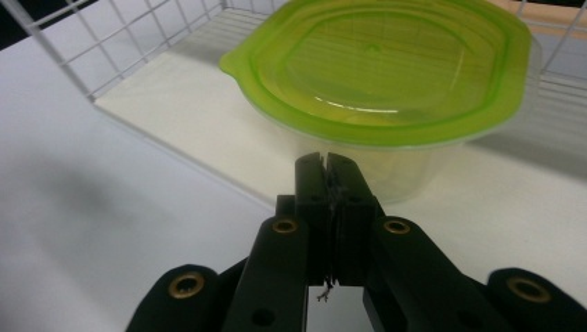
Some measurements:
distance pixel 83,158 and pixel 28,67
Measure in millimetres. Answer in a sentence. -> I'd say 176 millimetres.
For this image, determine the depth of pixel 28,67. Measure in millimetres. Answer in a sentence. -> It's 298 millimetres away.
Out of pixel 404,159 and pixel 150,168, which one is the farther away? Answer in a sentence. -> It would be pixel 150,168.
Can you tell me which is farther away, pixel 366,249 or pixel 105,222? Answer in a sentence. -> I'd go with pixel 105,222.
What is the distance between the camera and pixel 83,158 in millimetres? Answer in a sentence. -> The camera is 207 millimetres from pixel 83,158.
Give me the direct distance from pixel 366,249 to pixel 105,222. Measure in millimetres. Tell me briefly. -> About 158 millimetres, straight-line.
